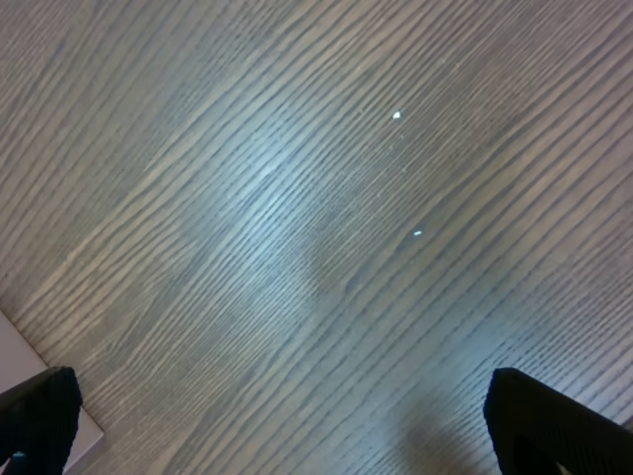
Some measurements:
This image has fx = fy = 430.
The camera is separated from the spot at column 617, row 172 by 11.5in.
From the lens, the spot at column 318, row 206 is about 12.0in away.
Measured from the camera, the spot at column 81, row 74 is 12.2in away.
